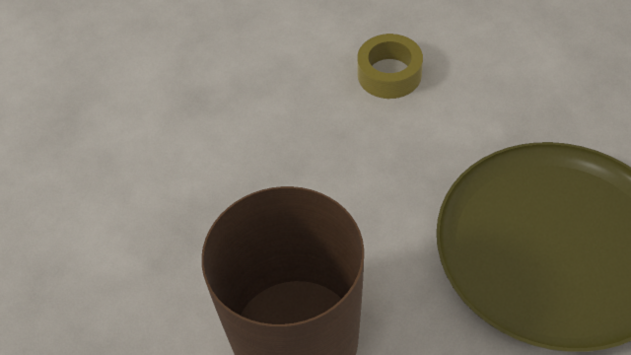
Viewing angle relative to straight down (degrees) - 36 degrees
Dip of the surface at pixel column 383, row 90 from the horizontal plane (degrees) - 90 degrees
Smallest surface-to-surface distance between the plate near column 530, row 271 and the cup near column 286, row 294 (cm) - 6.1 centimetres
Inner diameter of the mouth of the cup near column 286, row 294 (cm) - 8.3 centimetres
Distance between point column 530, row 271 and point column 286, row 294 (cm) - 15.5 centimetres
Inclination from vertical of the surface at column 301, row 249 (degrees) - 3 degrees
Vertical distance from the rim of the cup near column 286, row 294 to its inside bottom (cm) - 9.6 centimetres
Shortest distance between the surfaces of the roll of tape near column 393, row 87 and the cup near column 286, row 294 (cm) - 16.3 centimetres
